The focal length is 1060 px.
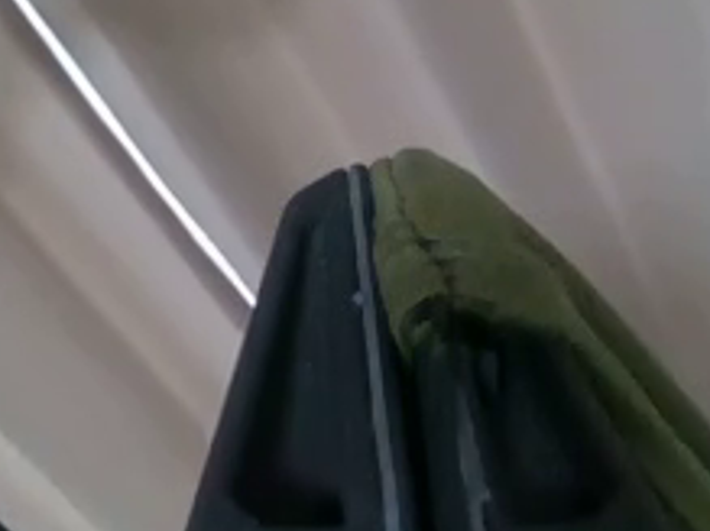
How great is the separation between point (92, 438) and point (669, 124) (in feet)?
1.69

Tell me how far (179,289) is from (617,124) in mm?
343

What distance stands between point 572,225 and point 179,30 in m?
0.36

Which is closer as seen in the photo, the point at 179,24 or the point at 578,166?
the point at 179,24

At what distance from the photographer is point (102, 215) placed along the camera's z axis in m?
0.73

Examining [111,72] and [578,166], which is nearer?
[111,72]

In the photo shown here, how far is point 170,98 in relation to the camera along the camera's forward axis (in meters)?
0.67

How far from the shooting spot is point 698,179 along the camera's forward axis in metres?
0.82

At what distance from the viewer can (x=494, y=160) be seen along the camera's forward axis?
0.76 metres

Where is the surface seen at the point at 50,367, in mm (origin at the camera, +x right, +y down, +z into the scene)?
(-239, 79, 822)

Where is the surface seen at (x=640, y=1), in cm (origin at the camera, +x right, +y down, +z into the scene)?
(18.8, -17.7, 71.3)

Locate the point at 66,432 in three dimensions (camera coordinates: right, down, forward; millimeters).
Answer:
(-235, 134, 853)

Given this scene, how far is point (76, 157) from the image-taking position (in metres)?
0.69

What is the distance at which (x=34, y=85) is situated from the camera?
0.65 meters

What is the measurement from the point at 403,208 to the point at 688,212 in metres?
0.78

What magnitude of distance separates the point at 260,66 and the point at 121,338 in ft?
0.89

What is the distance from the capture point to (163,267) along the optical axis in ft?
2.52

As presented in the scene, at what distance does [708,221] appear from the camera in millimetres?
849

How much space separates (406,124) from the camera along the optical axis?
2.402 feet

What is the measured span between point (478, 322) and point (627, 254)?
2.649 ft
